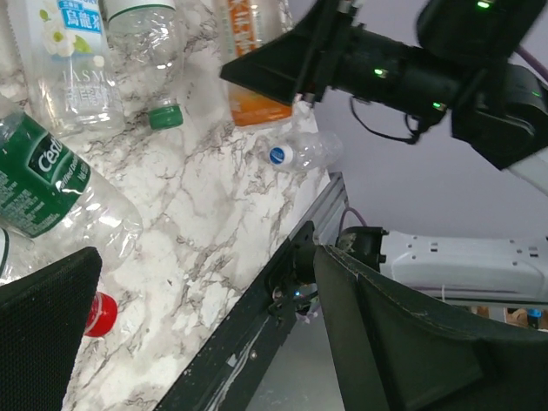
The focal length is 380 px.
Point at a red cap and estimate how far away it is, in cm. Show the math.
Pixel: (104, 310)
Endpoints: (96, 336), (108, 296)
Span in pixels = √((108 − 96)² + (336 − 296)²) = 42 px
True span ≈ 2.9 cm
Depth = focal length × true span ÷ span in pixels = 380 × 2.9 ÷ 42 = 26.2 cm
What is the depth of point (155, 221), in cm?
38.4
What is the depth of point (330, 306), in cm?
13.0
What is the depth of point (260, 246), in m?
0.555
